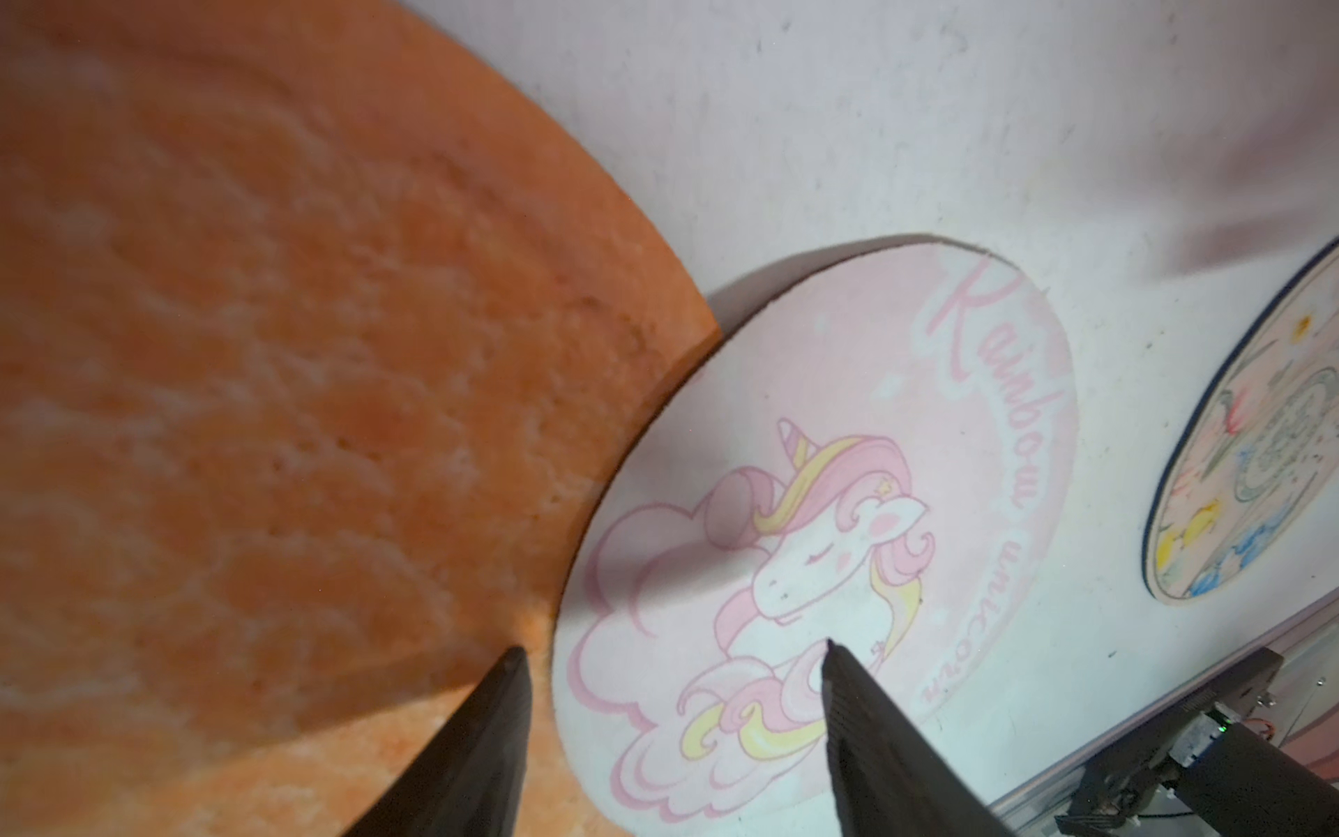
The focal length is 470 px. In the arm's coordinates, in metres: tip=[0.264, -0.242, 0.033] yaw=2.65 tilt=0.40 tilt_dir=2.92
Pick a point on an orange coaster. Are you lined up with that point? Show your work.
Orange coaster: at (291, 363)
Where the gripper would land: (642, 619)
Offset right in the image ≈ -0.052 m
Offset up in the image ≈ 0.064 m
Image right, in the arm's axes = (cos(yaw), sin(yaw)) = (cos(2.65), sin(2.65)) = (-0.882, 0.472)
Image up, in the arm's axes = (-sin(yaw), cos(yaw)) = (-0.472, -0.882)
Move = offset right × image right + offset up × image up = -0.052 × (-0.882, 0.472) + 0.064 × (-0.472, -0.882) = (0.016, -0.081) m
Goal = tip + move = (0.264, -0.242) + (0.016, -0.081) = (0.280, -0.323) m
Distance to move = √(0.016² + (-0.081)²) = 0.083 m
Lined up (within 0.02 m)? 0.083 ≥ 0.02, so no
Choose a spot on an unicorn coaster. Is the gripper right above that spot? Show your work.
Unicorn coaster: at (835, 470)
Where the gripper would land: (642, 619)
Offset right in the image ≈ 0.052 m
Offset up in the image ≈ 0.026 m
Image right, in the arm's axes = (cos(yaw), sin(yaw)) = (cos(2.65), sin(2.65)) = (-0.882, 0.472)
Image up, in the arm's axes = (-sin(yaw), cos(yaw)) = (-0.472, -0.882)
Move = offset right × image right + offset up × image up = 0.052 × (-0.882, 0.472) + 0.026 × (-0.472, -0.882) = (-0.058, 0.002) m
Goal = tip + move = (0.264, -0.242) + (-0.058, 0.002) = (0.206, -0.240) m
Distance to move = √((-0.058)² + 0.002²) = 0.058 m
Lined up (within 0.02 m)? 0.058 ≥ 0.02, so no
